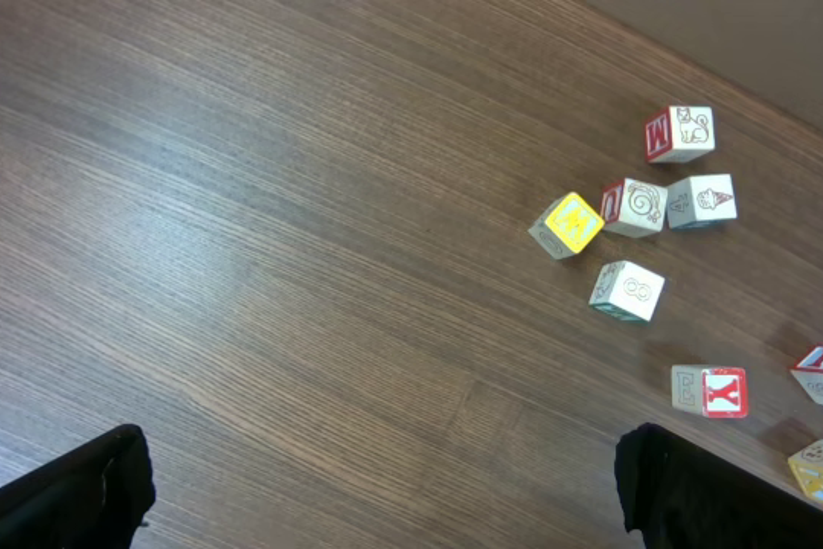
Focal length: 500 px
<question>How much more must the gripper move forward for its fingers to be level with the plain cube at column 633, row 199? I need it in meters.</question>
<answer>Around 0.238 m.</answer>
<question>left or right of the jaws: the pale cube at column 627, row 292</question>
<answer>Right.</answer>
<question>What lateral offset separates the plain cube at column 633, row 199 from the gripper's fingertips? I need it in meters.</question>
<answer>Right 0.156 m.</answer>
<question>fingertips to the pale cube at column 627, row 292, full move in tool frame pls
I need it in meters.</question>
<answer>Right 0.149 m / down 0.075 m / forward 0.206 m.</answer>
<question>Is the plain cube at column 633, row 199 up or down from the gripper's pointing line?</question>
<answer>Down.</answer>
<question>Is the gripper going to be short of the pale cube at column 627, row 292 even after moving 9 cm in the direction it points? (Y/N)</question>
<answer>Y.</answer>
